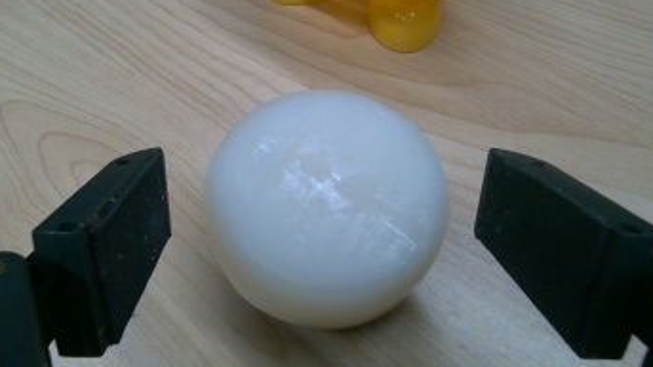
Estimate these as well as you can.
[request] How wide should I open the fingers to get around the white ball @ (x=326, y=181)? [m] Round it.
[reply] roughly 0.06 m
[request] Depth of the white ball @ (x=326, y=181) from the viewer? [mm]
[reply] roughly 102 mm
